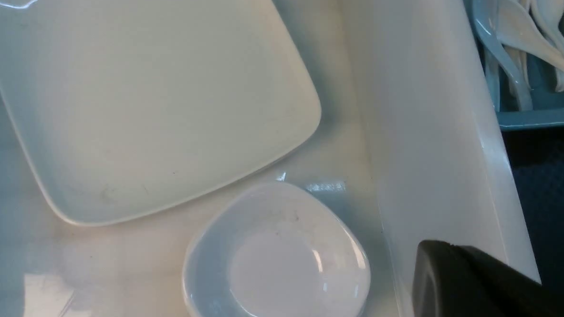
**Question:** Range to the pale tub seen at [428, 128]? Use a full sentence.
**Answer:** The scene depth at the pale tub seen at [428, 128] is 30.8 cm.

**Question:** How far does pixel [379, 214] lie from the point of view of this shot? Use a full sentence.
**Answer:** The range from the camera to pixel [379, 214] is 39.0 cm.

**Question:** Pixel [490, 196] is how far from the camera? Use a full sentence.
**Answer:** The camera sees pixel [490, 196] at a depth of 25.5 cm.

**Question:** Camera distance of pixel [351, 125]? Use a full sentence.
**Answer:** Pixel [351, 125] is at a depth of 41.0 cm.

